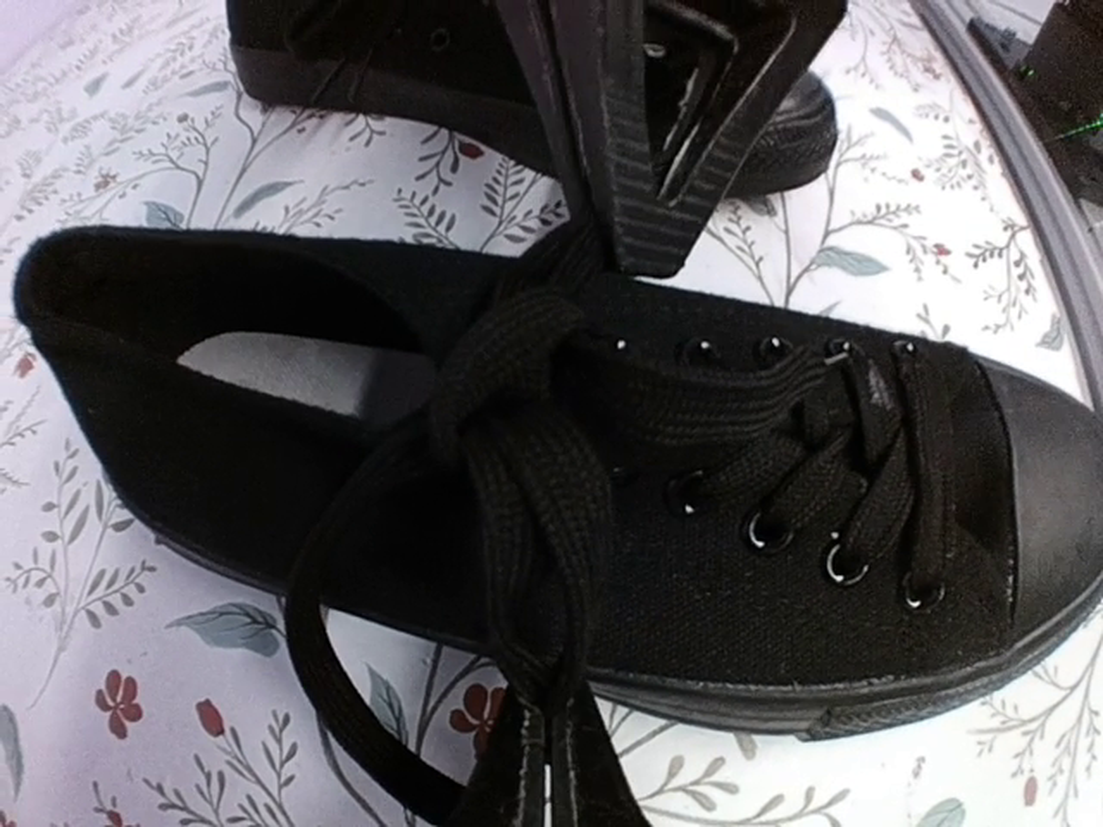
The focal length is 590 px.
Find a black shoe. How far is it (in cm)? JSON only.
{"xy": [445, 69], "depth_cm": 16.9}
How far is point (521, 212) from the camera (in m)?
0.180
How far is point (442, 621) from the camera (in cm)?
9.6
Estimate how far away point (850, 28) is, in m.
0.263
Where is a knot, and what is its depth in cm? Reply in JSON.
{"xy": [500, 362], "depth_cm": 8.3}
